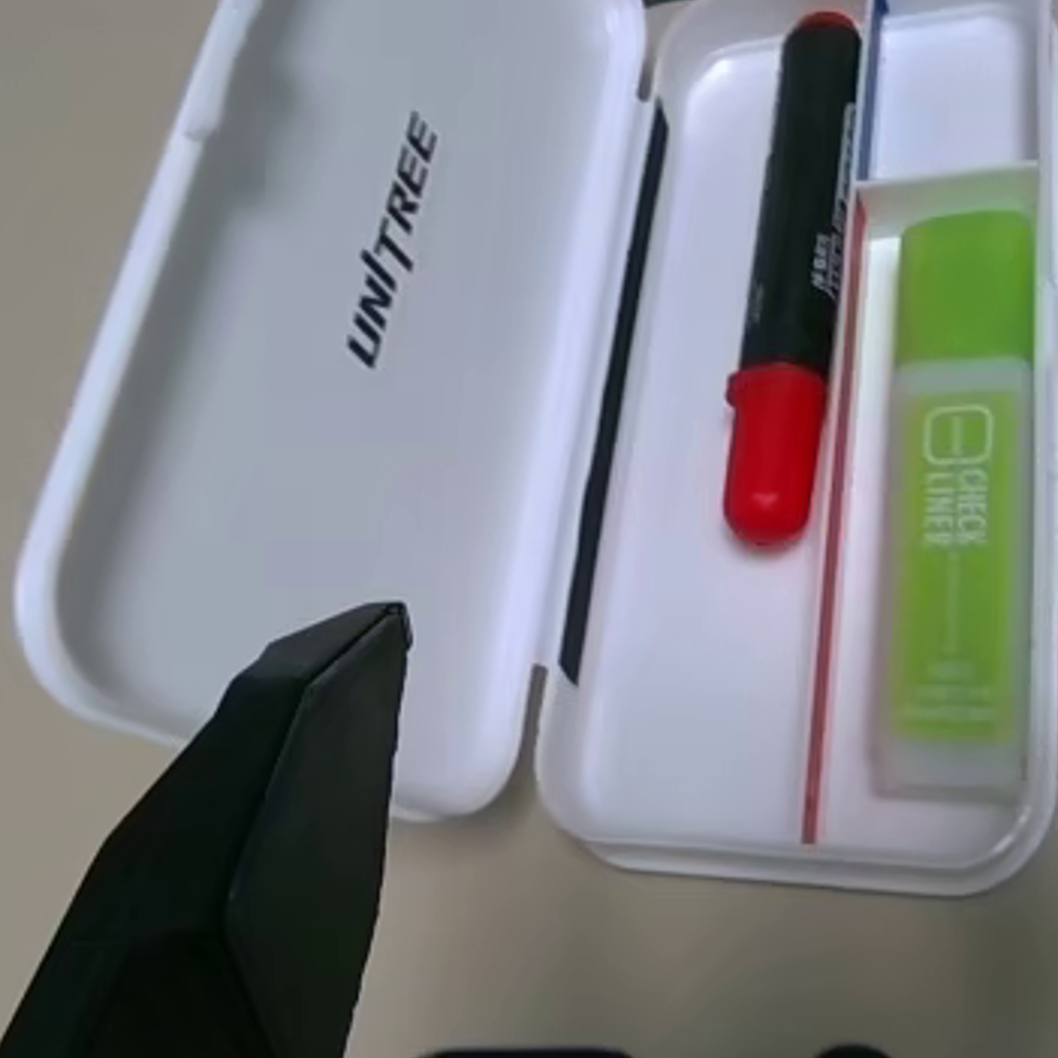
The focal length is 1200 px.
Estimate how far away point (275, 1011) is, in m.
0.086
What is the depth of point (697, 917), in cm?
20.1
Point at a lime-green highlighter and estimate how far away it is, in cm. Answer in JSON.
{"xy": [957, 595], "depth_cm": 20.1}
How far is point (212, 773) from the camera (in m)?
0.091
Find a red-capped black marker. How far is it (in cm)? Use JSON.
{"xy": [776, 393], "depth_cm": 22.3}
